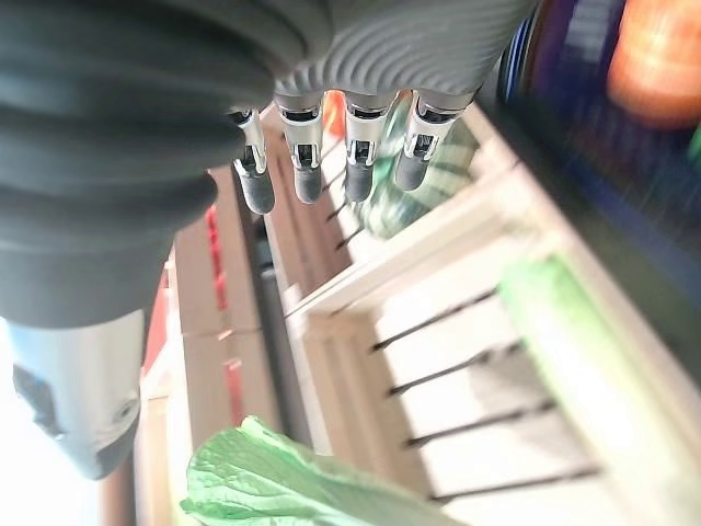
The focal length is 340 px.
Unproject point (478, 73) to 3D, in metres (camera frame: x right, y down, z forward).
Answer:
(0.036, -0.052, 0.088)

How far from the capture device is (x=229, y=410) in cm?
48.6

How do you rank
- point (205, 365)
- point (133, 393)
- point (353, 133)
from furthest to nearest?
point (205, 365) → point (353, 133) → point (133, 393)

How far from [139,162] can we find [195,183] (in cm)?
1.2

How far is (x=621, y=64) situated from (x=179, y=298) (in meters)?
0.639

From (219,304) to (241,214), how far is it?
206 mm

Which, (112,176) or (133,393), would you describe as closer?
(112,176)

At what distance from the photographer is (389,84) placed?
0.278 feet

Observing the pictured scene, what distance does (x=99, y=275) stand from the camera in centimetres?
5.6

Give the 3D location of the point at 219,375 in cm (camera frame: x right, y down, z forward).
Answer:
(-16.5, 13.8, 50.2)

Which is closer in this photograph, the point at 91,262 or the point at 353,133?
the point at 91,262

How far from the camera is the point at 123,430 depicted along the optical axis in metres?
0.081

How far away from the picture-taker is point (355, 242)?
607mm

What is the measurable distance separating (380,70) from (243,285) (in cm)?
54.8

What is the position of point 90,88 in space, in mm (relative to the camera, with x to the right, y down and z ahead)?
(-29, -23, 42)

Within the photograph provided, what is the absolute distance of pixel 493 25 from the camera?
6.9 cm

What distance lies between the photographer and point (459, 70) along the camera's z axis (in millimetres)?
82

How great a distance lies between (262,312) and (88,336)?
1.759 feet

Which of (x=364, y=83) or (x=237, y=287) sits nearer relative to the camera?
(x=364, y=83)

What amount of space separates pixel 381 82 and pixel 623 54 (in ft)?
1.572

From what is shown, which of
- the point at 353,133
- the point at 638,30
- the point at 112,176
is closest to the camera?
the point at 112,176

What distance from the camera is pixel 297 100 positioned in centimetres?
12.1

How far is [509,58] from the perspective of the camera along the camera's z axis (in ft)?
1.446
